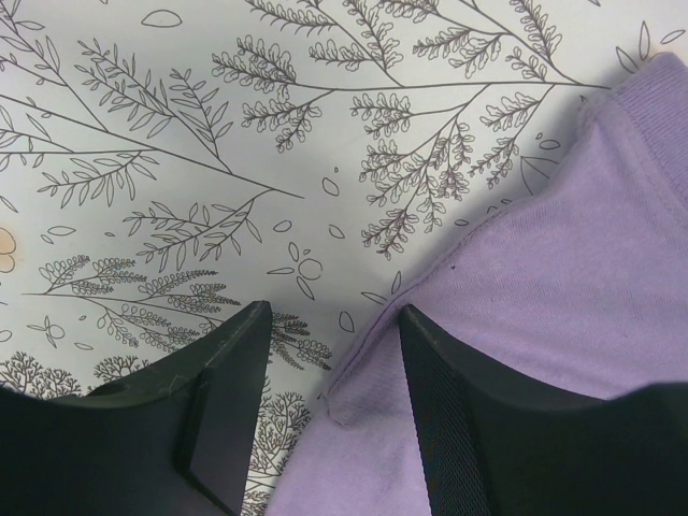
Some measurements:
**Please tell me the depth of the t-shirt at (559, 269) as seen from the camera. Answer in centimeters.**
About 14.6 centimeters

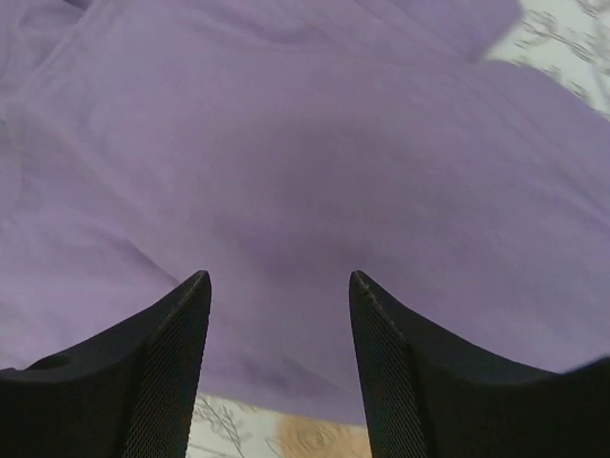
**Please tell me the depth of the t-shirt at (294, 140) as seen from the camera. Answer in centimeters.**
About 23.3 centimeters

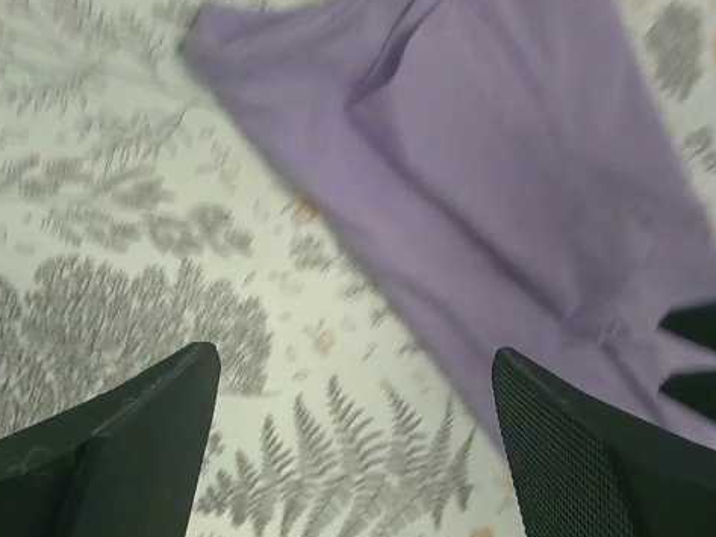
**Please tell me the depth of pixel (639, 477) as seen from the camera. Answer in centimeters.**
About 7.1 centimeters

